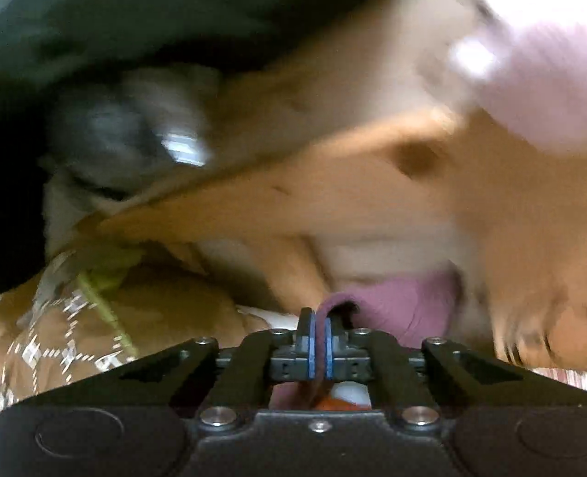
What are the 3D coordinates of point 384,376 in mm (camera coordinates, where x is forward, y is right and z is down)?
(71, 20, 31)

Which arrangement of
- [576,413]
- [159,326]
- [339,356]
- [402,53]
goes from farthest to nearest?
1. [159,326]
2. [402,53]
3. [339,356]
4. [576,413]

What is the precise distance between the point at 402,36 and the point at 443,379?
0.17 m

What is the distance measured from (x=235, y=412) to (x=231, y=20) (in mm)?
169

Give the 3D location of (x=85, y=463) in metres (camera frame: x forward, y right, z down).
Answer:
(0.039, -0.034, 0.036)

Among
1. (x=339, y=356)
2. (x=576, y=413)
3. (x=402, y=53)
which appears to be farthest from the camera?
(x=402, y=53)

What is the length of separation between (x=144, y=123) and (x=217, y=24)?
7.9 cm

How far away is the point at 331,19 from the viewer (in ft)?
0.52

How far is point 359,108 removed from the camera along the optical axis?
0.627 feet

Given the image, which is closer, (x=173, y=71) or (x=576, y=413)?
(x=576, y=413)

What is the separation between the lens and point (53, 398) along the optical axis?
0.165ft

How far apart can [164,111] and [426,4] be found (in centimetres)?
15.9

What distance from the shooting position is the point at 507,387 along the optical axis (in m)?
0.06

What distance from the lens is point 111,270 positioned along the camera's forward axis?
38.1cm

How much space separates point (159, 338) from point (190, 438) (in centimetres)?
29.1

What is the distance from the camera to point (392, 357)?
80 millimetres

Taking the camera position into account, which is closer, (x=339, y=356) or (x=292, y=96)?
(x=339, y=356)

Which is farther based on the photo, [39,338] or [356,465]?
[39,338]

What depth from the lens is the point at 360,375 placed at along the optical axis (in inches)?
3.49

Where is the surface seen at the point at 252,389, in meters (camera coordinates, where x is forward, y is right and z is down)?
(0.065, -0.009, 0.030)

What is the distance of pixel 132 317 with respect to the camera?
339mm

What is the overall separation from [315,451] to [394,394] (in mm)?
22

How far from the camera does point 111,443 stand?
0.04 m
